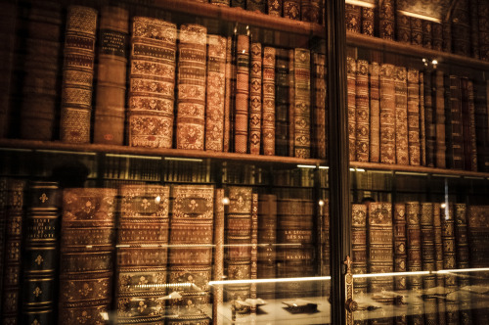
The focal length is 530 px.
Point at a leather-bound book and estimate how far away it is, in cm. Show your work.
Position in the image: (111, 76)
Edge pixels: (109, 143), (114, 7)
Apparent span = √((114 - 109)² + (143 - 7)²) = 136 px
Physical span ≈ 28.5 cm
Distance from the camera = focal length × physical span / apparent span = 530 × 28.5 / 136 = 111.1 cm
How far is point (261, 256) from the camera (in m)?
1.175
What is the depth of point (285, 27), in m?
1.249
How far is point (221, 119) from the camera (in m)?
1.173
